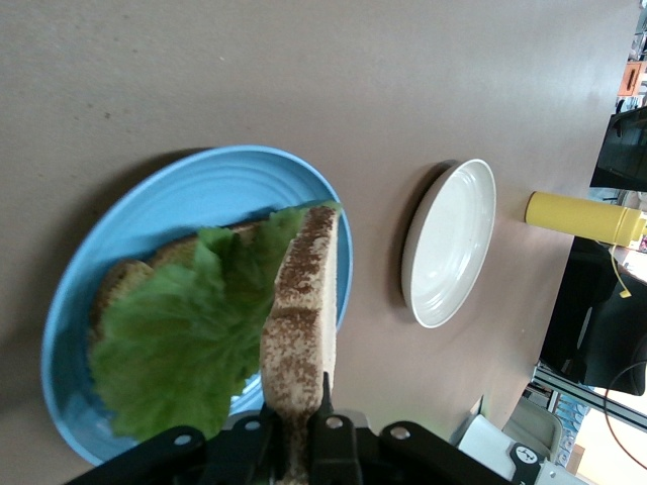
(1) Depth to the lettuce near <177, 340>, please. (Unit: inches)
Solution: 8 inches
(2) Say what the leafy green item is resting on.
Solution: bread on the blue plate
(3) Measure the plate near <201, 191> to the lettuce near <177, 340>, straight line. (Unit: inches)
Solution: 3 inches
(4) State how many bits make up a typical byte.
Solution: eight
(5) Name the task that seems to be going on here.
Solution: making a sandwich
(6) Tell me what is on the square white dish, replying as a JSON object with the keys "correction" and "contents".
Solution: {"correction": "the white dish is oval, not square", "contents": "nothing"}
